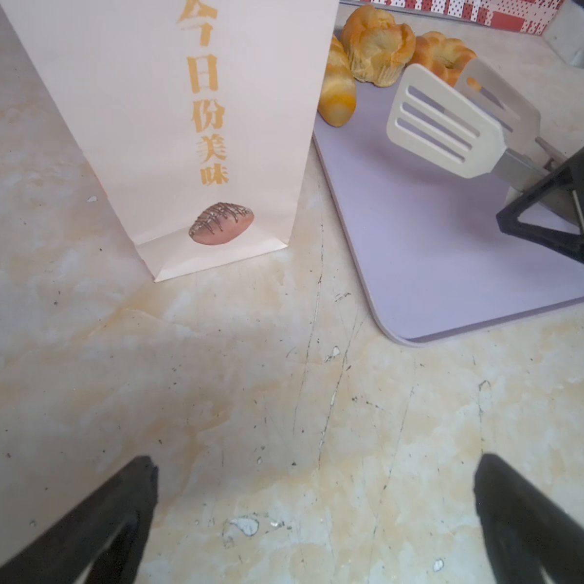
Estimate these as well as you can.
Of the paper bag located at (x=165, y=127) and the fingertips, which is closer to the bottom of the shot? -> the fingertips
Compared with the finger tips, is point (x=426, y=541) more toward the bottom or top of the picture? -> bottom
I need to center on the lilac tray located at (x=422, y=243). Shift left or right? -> right
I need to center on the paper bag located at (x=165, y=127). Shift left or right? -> left
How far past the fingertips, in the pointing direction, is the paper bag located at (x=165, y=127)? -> 0.101 m
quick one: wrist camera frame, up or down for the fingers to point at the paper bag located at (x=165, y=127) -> up
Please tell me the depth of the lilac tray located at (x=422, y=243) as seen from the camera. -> 0.313 m
